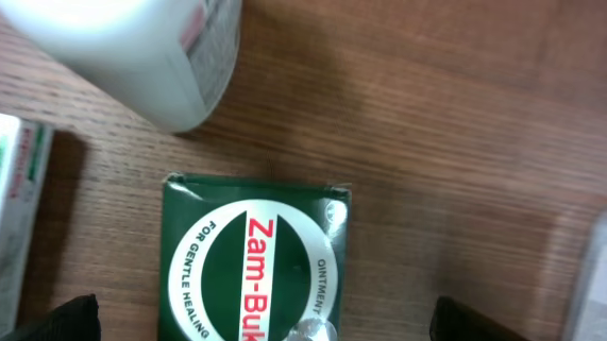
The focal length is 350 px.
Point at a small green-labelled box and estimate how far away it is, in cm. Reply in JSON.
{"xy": [253, 235], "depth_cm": 10.8}
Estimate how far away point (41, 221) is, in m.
0.13
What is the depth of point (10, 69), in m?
0.12
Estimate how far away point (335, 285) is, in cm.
11.5
